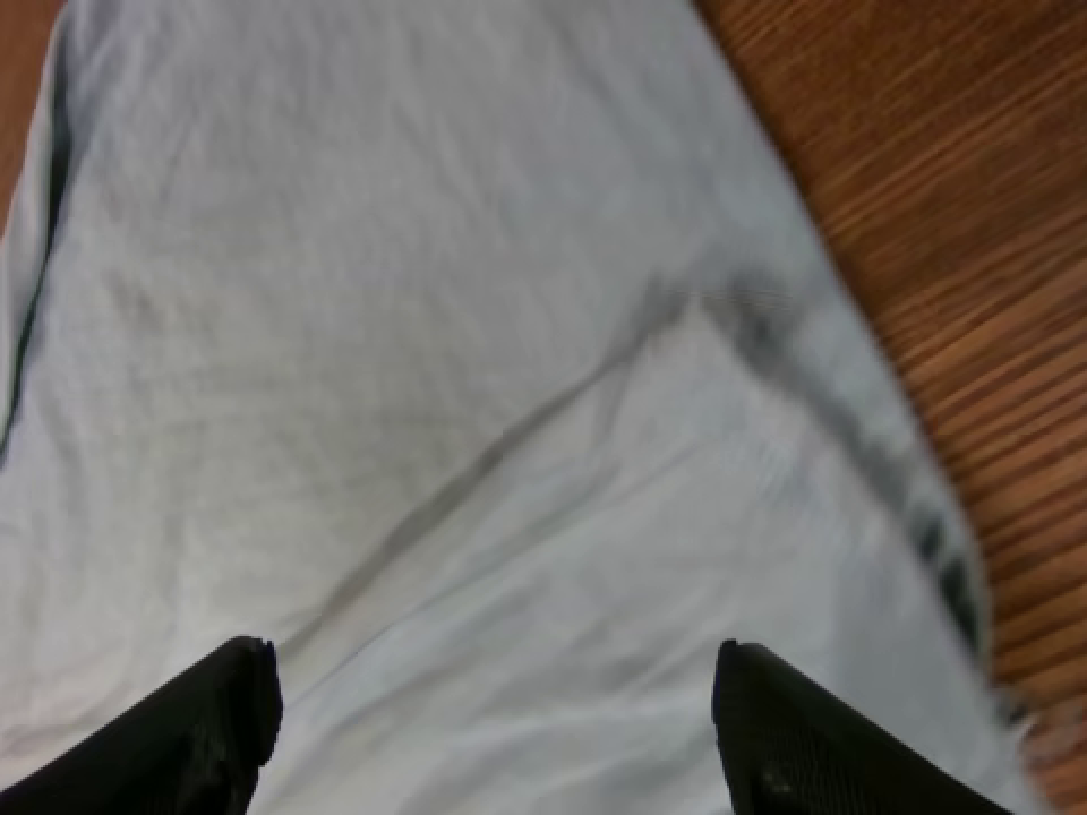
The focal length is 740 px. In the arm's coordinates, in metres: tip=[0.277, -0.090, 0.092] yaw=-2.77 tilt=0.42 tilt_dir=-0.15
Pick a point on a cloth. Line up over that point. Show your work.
Cloth: pixel (420, 381)
Where the gripper would land: (643, 457)
Error right in the picture ≈ -0.064 m
Error up in the picture ≈ 0.014 m
Picture right, in the arm's axes = (cos(yaw), sin(yaw)) = (cos(-2.77), sin(-2.77)) = (-0.932, -0.363)
Picture up, in the arm's axes = (-sin(yaw), cos(yaw)) = (0.363, -0.932)
Move = error right × picture right + error up × picture up = -0.064 × (-0.932, -0.363) + 0.014 × (0.363, -0.932) = (0.065, 0.010) m
Target = tip + move = (0.277, -0.090) + (0.065, 0.010) = (0.342, -0.080) m
Length of the move = √(0.065² + 0.010²) = 0.066 m
Already lined up (within 0.02 m)? 0.066 ≥ 0.02, so no
